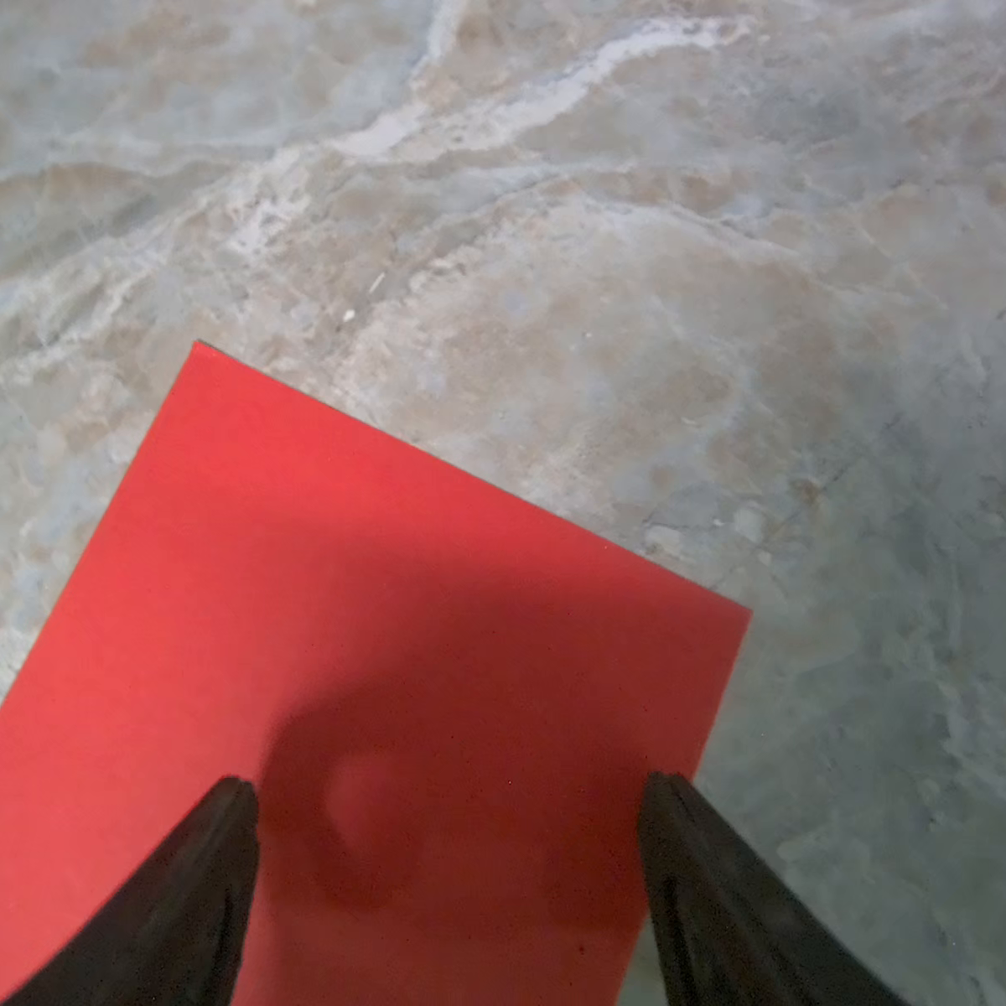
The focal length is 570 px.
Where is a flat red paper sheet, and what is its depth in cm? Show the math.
Location: (319, 567)
Edge pixels: (28, 656), (632, 950)
Apparent size = √((632 − 28)² + (950 − 656)²) = 672 px
Actual size ≈ 12.1 cm
Distance from the camera = focal length × actual size ÷ apparent size = 570 × 12.1 ÷ 672 = 10.3 cm
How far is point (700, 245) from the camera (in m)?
0.119
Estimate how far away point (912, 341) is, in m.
0.113
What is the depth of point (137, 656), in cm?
10.8
